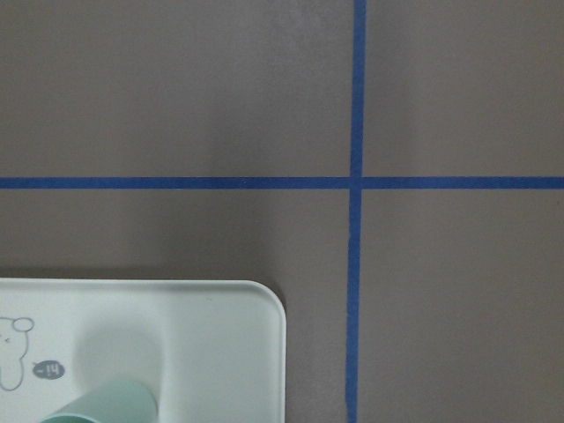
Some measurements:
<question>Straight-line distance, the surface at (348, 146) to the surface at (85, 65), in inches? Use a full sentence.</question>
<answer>The straight-line distance between the surface at (348, 146) and the surface at (85, 65) is 9.3 inches.</answer>
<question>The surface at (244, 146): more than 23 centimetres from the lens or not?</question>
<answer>yes</answer>
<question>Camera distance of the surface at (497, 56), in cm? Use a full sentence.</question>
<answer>Relative to the camera, the surface at (497, 56) sits at a depth of 33.3 centimetres.</answer>
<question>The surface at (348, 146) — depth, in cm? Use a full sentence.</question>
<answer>The camera is separated from the surface at (348, 146) by 34.1 centimetres.</answer>
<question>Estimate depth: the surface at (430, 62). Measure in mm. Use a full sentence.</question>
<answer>The distance between the lens and the surface at (430, 62) is 336 millimetres.</answer>
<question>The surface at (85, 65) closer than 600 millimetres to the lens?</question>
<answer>yes</answer>
